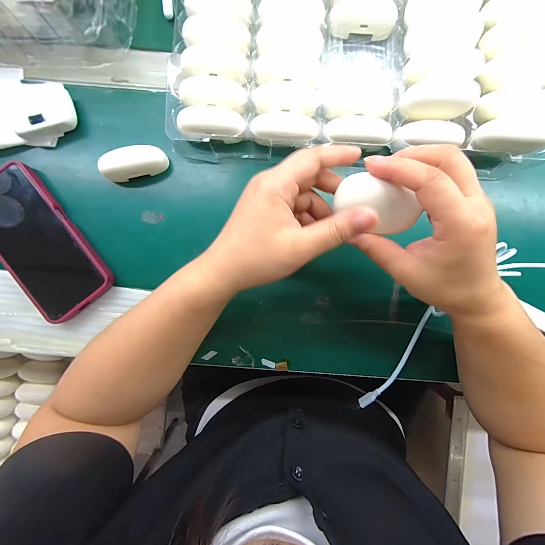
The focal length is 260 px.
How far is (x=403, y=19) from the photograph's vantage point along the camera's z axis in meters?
0.26

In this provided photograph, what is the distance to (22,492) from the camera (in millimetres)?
194

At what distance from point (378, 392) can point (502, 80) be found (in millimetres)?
341

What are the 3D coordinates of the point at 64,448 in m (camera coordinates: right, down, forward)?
(-0.178, 0.151, 0.218)

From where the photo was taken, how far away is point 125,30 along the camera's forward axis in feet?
0.89

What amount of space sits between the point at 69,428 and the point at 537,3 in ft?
1.87

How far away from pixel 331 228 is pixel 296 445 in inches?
8.04

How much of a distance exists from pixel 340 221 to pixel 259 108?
0.17m

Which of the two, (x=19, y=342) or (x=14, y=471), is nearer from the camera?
(x=14, y=471)

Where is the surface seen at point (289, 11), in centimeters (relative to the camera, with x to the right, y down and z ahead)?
(1.8, -27.1, 26.5)

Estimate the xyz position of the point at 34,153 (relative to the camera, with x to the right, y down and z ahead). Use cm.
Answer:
(-26.3, -13.1, 28.2)

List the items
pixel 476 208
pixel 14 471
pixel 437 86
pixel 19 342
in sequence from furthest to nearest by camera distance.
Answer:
pixel 19 342 > pixel 437 86 > pixel 14 471 > pixel 476 208

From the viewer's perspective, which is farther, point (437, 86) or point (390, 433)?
point (390, 433)

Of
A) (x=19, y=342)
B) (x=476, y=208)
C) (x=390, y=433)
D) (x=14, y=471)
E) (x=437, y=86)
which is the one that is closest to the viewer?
(x=476, y=208)

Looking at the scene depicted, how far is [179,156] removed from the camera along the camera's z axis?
282mm

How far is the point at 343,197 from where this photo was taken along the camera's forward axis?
0.19 m

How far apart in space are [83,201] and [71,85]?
12.2 centimetres

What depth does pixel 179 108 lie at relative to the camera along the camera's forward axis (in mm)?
255

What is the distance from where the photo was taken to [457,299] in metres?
0.18

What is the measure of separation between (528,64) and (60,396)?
531 millimetres

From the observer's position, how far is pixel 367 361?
28.4 cm

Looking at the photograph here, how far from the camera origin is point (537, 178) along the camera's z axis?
0.28 m

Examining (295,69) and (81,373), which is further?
(295,69)
